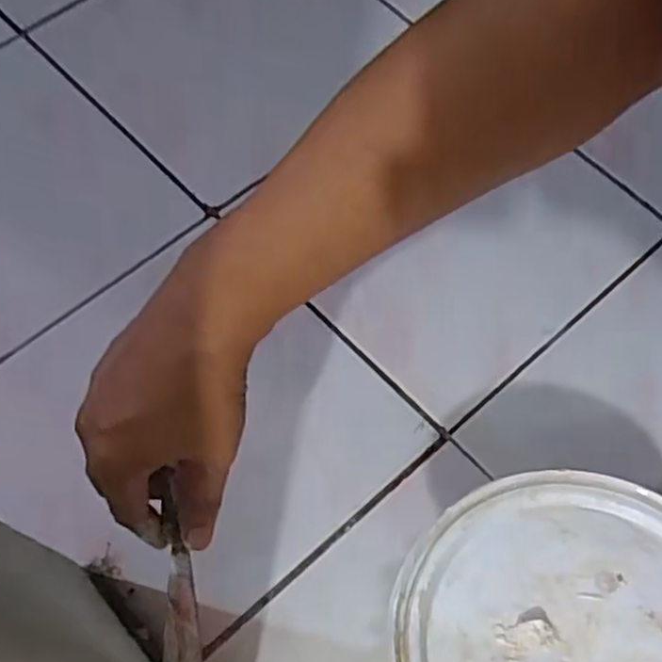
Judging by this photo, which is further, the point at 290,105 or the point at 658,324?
the point at 290,105

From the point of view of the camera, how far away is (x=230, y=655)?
52.3cm

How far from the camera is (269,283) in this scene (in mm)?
340

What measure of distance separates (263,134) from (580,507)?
662mm

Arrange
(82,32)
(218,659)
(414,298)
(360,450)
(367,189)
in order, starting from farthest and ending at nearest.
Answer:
1. (82,32)
2. (414,298)
3. (360,450)
4. (218,659)
5. (367,189)

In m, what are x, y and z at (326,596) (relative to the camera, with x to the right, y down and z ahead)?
(-0.004, 0.199, 0.537)

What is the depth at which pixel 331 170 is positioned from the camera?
32.0 centimetres

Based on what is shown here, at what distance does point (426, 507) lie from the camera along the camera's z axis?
1.860 feet

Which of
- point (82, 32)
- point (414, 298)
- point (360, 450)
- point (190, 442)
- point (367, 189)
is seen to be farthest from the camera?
point (82, 32)

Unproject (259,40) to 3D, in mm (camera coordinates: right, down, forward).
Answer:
(-72, -308, 872)

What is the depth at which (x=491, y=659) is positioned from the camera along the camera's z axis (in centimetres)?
30.7

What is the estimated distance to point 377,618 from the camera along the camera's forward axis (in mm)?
528

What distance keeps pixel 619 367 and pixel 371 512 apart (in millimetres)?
249

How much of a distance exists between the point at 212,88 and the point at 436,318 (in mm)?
366

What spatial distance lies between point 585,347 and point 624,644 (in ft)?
1.151

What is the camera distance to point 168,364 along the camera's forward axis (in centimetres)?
34.7

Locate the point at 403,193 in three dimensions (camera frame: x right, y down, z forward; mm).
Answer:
(33, -58, 330)

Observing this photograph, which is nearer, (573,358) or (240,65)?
(573,358)

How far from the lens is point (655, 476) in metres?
0.569

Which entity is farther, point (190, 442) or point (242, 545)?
point (242, 545)

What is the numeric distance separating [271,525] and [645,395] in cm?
33.2

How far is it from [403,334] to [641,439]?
0.906 ft

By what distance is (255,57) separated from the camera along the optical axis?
875mm
